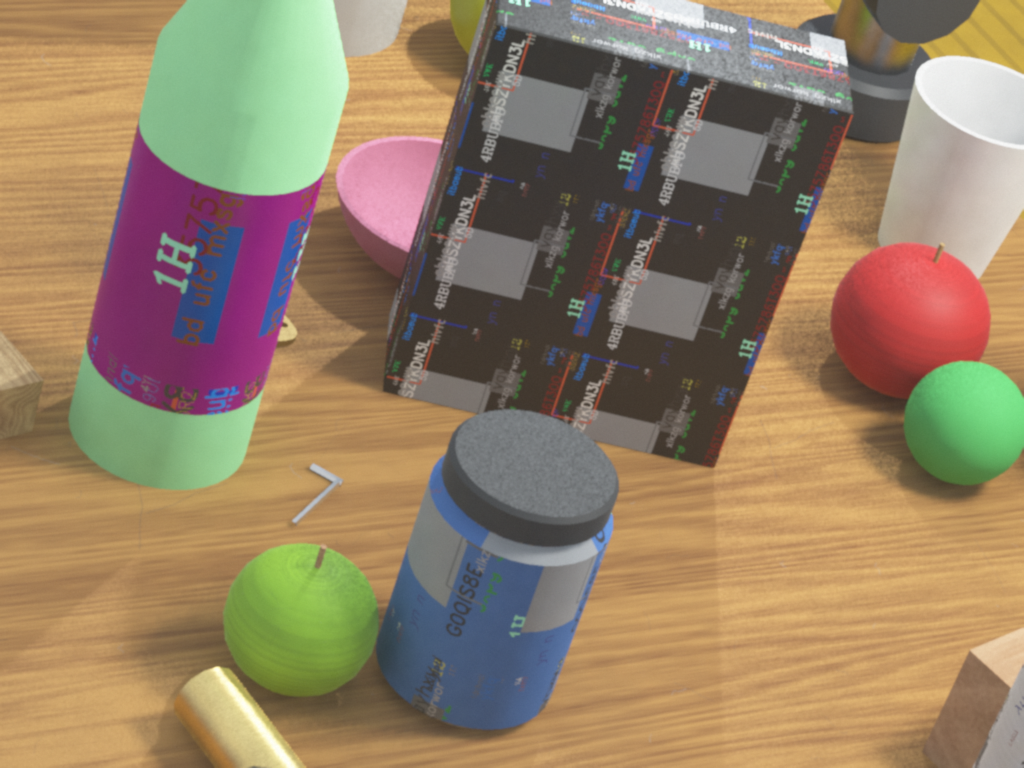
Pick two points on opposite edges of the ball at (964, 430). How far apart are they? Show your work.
Physical span ≈ 5.6 cm
Endpoints: (964, 361), (964, 484)
Span in the image = 484 - 361 = 123 px
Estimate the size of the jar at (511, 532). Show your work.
Physical span ≈ 12.5 cm
Endpoints: (448, 723), (550, 417)
Span in the image = √((550 - 448)² + (723 - 417)²) = 323 px
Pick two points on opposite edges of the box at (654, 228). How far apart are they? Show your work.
Physical span ≈ 16.1 cm
Endpoints: (436, 162), (791, 270)
Span in the image = √((791 - 436)² + (270 - 162)²) = 371 px
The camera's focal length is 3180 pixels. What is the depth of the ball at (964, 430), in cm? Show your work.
Depth = focal length · physical span / span in the image = 3180 · 5.6 / 123 = 144.8 cm
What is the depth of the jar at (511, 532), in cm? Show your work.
Depth = focal length · physical span / span in the image = 3180 · 12.5 / 323 = 123.1 cm
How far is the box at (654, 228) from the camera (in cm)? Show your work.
Depth = focal length · physical span / span in the image = 3180 · 16.1 / 371 = 138.0 cm
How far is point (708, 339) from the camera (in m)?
1.39
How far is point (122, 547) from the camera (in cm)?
127.5
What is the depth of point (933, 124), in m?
1.56
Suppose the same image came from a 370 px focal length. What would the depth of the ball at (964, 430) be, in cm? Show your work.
Depth = focal length · physical span / span in the image = 370 · 5.6 / 123 = 16.8 cm
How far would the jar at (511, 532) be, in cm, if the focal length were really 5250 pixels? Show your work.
Depth = focal length · physical span / span in the image = 5250 · 12.5 / 323 = 203.2 cm
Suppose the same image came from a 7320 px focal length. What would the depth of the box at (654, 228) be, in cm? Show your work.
Depth = focal length · physical span / span in the image = 7320 · 16.1 / 371 = 317.7 cm
